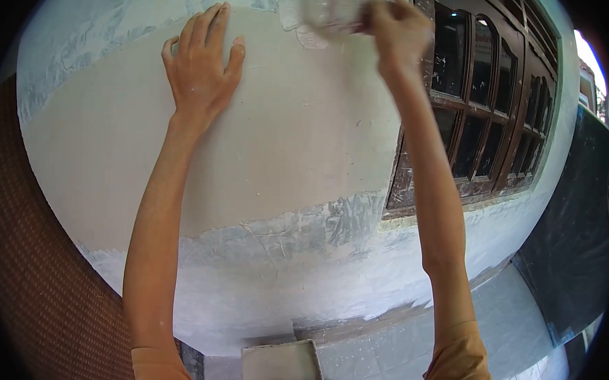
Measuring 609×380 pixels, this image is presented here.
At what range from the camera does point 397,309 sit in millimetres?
927

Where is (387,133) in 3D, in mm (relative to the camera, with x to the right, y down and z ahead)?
(144, -99, 336)

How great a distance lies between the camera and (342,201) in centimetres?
40.3

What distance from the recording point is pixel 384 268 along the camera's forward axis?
0.590 m

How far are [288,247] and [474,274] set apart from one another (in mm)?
1327

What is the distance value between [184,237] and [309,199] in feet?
0.912

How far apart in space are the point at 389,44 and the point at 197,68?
0.207 metres

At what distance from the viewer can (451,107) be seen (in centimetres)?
35.3

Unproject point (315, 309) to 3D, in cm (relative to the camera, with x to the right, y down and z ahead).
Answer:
(4.4, 45.5, 70.9)

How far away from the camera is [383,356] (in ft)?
3.321

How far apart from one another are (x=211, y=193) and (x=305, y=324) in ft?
2.448

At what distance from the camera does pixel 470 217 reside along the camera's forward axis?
20.84 inches

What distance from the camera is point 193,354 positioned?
1.039 m

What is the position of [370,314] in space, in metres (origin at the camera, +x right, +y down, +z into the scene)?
(0.325, 0.605, 0.859)

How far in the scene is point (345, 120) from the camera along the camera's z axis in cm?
31.2

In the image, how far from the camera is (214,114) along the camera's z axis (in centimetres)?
22.7

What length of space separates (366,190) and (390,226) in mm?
155

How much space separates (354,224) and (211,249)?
0.321 m
